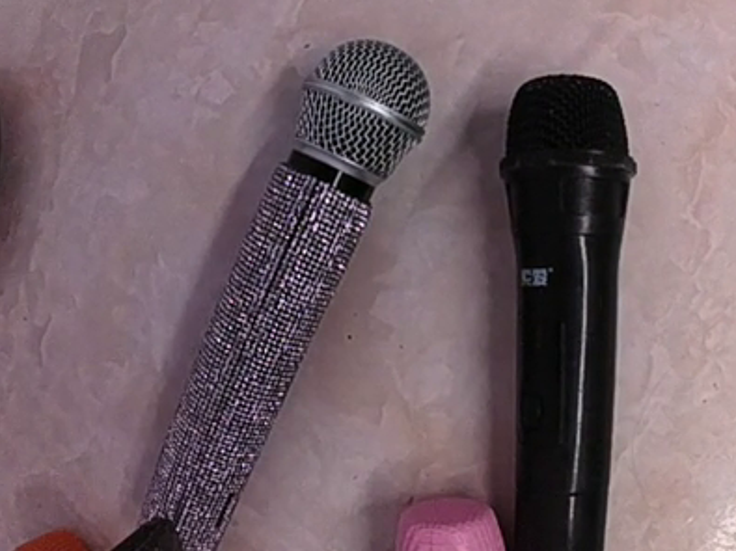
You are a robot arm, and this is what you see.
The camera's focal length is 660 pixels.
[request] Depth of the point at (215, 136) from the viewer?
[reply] The depth is 29cm.
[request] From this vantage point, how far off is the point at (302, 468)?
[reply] I'd say 28cm.
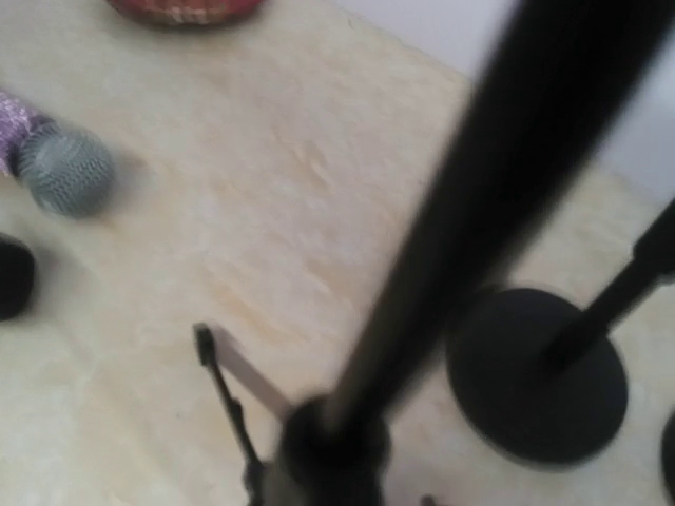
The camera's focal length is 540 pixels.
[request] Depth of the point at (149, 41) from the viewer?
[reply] The depth is 43cm.
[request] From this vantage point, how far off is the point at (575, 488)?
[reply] I'd say 25cm.
